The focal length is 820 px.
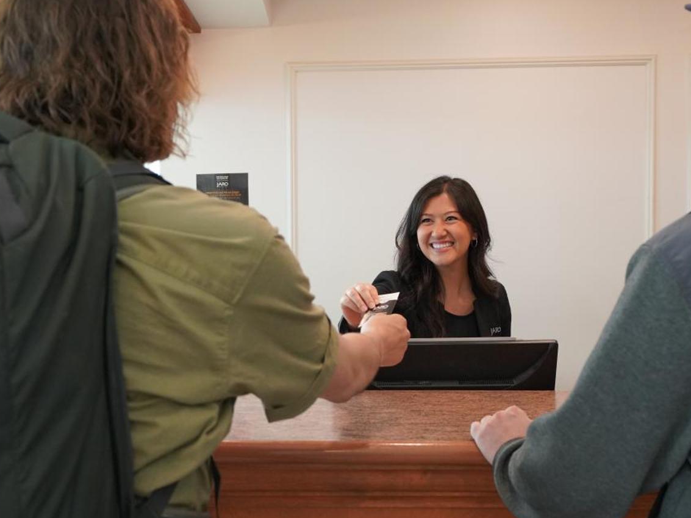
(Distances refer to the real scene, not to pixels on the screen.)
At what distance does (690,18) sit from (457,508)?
3968 mm

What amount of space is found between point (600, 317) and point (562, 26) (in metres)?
1.60

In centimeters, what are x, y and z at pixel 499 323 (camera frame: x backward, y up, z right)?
(-322, -25, 59)

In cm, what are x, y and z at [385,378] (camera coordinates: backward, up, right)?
(-196, -29, 9)

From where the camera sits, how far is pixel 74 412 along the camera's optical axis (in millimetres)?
755

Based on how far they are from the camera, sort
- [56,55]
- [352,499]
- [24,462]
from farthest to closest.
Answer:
[352,499], [56,55], [24,462]

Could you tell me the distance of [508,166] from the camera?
15.0ft

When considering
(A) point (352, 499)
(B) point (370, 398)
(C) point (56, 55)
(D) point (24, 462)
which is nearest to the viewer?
(D) point (24, 462)

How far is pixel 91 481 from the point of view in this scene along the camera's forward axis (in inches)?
30.3

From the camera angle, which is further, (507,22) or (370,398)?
(507,22)

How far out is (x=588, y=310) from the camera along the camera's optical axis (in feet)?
15.0

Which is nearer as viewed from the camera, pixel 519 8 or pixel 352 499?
pixel 352 499

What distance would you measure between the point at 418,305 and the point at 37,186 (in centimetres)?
252

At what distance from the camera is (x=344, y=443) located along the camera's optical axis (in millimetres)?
1340

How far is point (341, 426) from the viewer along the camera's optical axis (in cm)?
149

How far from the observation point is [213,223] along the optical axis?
86cm

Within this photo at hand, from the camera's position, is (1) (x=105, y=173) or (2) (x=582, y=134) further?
(2) (x=582, y=134)

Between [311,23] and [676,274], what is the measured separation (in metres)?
4.00

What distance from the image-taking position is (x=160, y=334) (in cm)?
85

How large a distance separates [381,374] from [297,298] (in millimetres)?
1069

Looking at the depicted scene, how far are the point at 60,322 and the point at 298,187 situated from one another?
12.7ft

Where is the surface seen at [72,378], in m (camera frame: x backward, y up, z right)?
(-0.75, -0.11, -0.26)

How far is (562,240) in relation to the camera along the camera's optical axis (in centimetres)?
459
